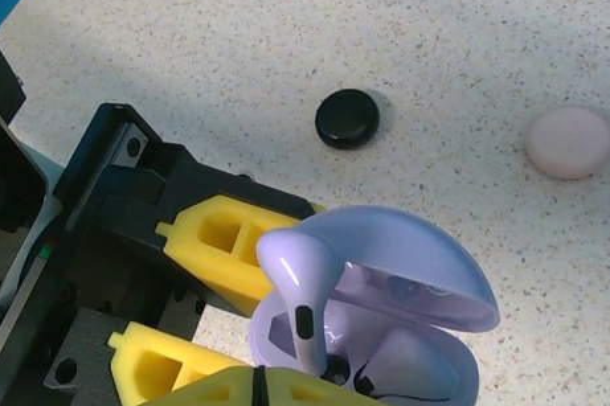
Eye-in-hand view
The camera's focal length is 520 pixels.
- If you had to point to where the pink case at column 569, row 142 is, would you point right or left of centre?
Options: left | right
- right
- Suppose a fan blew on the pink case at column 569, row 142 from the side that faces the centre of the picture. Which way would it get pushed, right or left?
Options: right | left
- right
